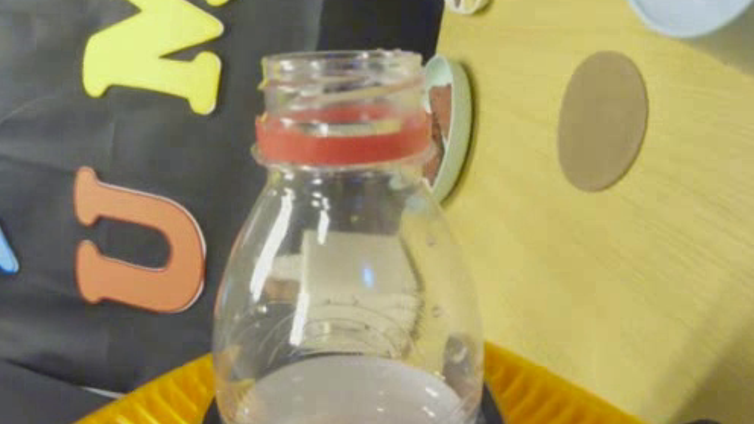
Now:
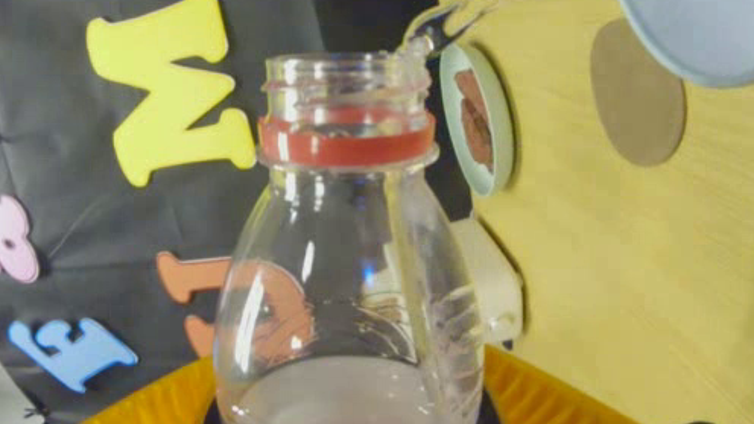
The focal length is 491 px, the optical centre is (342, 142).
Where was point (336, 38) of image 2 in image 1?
[333, 20]
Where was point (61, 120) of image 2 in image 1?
[47, 9]
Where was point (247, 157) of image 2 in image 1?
[206, 103]
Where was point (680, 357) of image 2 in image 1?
hidden
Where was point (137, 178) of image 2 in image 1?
[93, 87]
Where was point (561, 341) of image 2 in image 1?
hidden
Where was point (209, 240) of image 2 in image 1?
[138, 171]
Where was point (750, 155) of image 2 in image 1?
[686, 187]
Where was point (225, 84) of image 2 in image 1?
[214, 28]
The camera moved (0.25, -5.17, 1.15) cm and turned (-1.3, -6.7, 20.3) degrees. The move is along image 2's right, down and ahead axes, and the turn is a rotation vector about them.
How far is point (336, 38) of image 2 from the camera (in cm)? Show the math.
Same point in image 1: (333, 20)
Lens distortion: too large to triangulate
Depth ≈ 76.9 cm
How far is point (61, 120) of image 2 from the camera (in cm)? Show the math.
Same point in image 1: (47, 9)
Lens distortion: too large to triangulate
Depth ≈ 79.7 cm
